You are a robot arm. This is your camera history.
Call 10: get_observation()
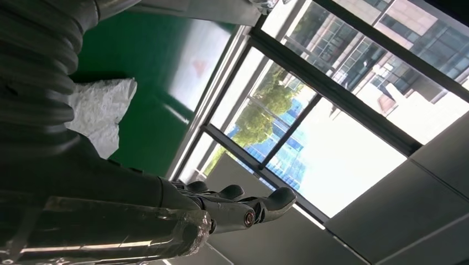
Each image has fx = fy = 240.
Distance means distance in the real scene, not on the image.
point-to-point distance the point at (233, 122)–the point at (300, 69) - 3.3 feet
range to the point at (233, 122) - 9.7 feet
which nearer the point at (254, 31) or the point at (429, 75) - the point at (429, 75)
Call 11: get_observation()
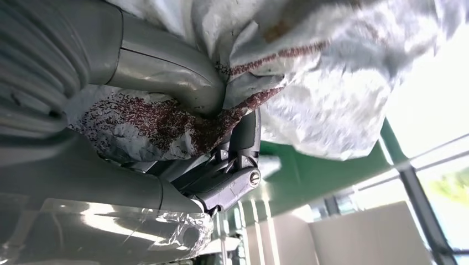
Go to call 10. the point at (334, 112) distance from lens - 8.1 feet
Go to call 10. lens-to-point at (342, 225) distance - 8.7 feet
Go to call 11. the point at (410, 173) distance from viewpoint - 7.2 feet
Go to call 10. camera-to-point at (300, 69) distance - 8.1 feet
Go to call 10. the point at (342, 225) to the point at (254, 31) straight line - 7.7 feet
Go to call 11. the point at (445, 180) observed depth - 6.6 feet
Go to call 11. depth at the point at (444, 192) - 6.6 feet
